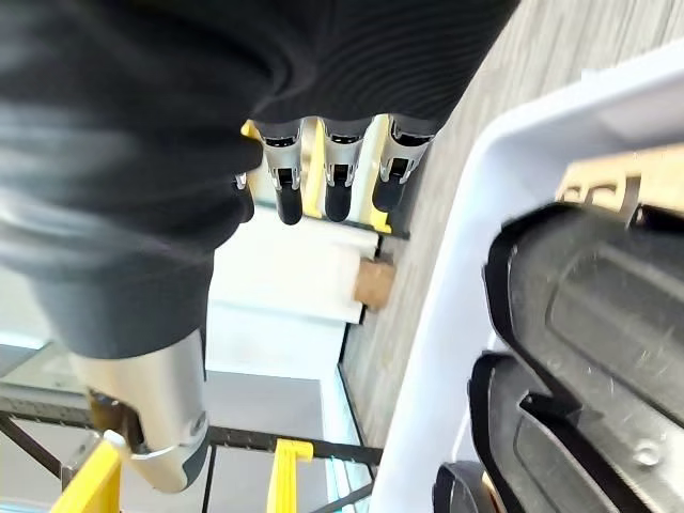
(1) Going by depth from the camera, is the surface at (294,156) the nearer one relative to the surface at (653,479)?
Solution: Yes.
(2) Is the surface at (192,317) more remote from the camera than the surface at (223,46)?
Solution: Yes.
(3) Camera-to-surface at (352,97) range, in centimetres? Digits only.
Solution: 7.5
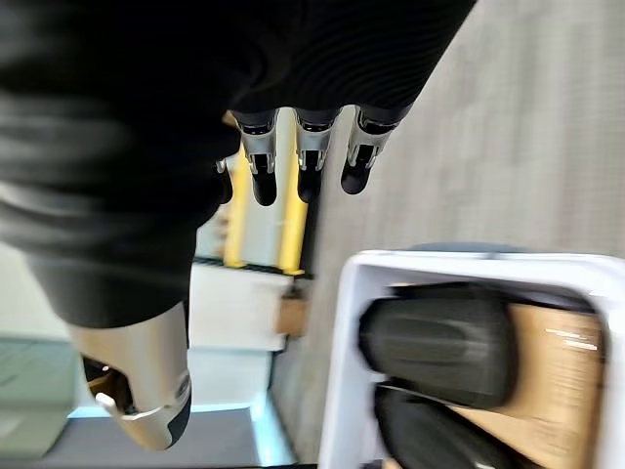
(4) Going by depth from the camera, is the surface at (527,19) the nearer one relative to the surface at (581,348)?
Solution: No.
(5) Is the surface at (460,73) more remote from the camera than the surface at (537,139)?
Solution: Yes.
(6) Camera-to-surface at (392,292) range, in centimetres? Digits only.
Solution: 46.8
